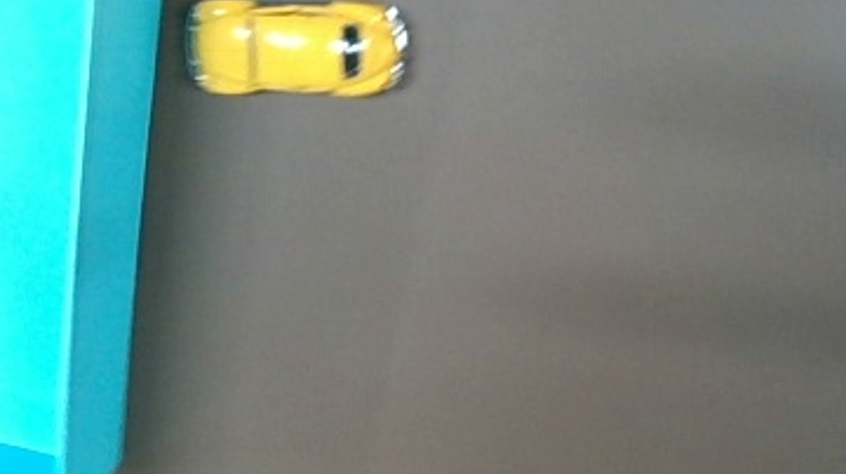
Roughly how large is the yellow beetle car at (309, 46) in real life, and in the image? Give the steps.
Real size ≈ 11.6 cm
Edge pixels: (186, 44), (404, 49)
Size in the image = √((404 − 186)² + (49 − 44)²) = 218 px
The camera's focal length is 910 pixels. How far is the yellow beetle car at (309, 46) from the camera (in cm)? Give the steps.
Depth = focal length × real size / size in the image = 910 × 11.6 / 218 = 48.4 cm
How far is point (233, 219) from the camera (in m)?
0.516
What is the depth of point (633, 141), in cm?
48.0
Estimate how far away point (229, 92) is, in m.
0.491
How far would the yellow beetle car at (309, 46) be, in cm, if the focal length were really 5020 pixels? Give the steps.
Depth = focal length × real size / size in the image = 5020 × 11.6 / 218 = 267.1 cm
